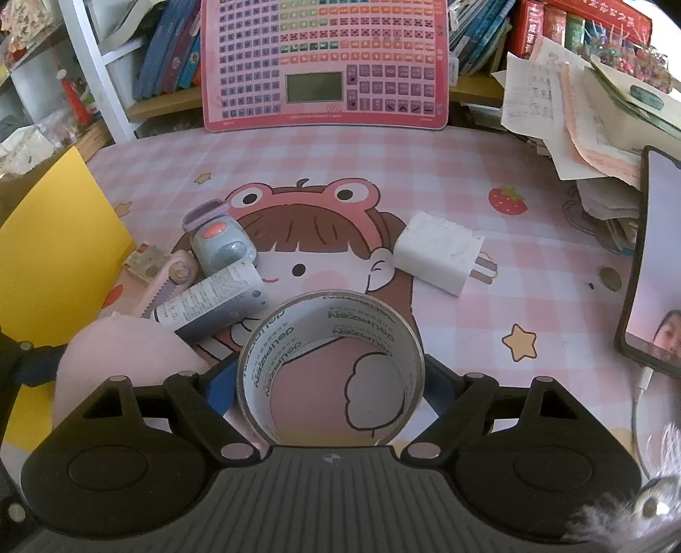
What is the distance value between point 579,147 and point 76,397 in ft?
1.124

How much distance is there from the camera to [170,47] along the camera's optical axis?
0.375m

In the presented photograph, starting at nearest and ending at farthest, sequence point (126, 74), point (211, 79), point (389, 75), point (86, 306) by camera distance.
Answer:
point (86, 306) → point (389, 75) → point (211, 79) → point (126, 74)

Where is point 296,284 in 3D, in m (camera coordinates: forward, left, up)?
(0.217, 0.022, -0.001)

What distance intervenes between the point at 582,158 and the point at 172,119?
0.592m

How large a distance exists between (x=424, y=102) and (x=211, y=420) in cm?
37.1

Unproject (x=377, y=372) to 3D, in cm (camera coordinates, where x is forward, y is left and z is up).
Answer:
(17.4, -2.8, -5.1)

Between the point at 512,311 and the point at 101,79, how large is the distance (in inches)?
24.86

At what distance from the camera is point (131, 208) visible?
30.6 cm

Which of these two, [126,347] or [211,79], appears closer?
[126,347]

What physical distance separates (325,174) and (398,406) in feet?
0.715

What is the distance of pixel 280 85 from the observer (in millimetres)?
335

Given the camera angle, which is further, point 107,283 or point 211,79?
point 211,79

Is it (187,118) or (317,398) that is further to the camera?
(187,118)

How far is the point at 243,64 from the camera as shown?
1.071 ft

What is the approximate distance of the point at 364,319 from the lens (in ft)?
0.492

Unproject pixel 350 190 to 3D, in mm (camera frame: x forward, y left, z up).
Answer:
(272, -19, 82)

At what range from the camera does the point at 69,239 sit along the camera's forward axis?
183mm

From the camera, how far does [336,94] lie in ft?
1.083

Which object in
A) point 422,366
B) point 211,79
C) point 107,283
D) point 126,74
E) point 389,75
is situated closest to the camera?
point 422,366

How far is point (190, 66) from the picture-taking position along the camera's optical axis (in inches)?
15.90

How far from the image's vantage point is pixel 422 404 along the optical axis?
0.160m

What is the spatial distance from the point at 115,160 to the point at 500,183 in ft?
1.777
